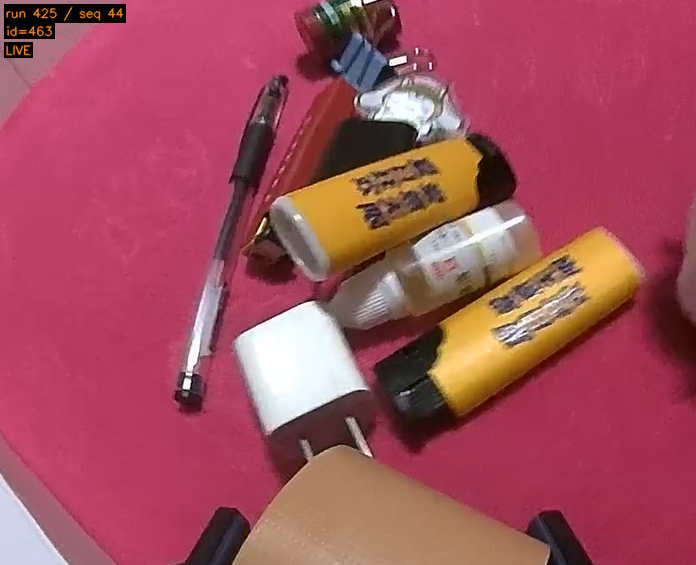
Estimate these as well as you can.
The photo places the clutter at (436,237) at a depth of 0.131 m.
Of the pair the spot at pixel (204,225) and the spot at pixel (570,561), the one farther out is the spot at pixel (204,225).
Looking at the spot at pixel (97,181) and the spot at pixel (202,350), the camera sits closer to the spot at pixel (202,350).
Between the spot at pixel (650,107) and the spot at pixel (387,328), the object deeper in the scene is the spot at pixel (650,107).
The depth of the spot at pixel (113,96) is 0.265 m.
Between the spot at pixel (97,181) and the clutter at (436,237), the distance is 0.167 m.
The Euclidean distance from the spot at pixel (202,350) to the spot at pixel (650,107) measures 0.177 m.
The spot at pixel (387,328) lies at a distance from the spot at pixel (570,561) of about 0.078 m.
